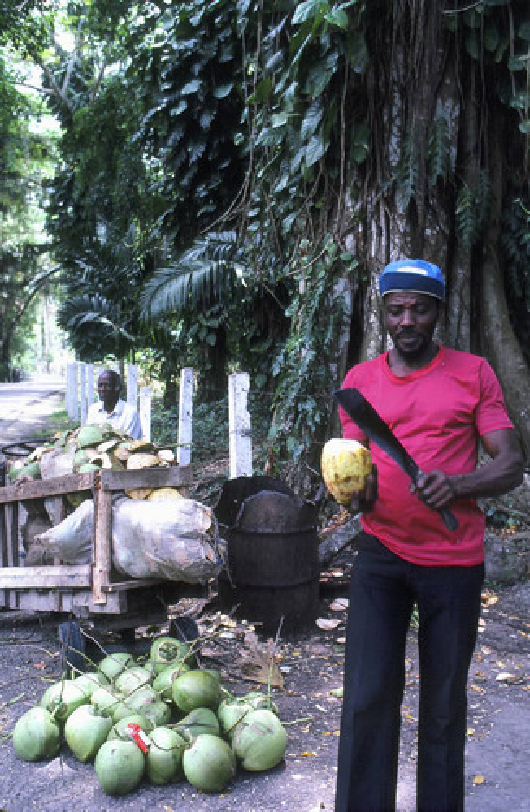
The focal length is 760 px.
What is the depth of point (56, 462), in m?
4.395
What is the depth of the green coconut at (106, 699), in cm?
322.2
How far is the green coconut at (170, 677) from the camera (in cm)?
336.1
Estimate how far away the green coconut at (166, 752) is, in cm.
297.7
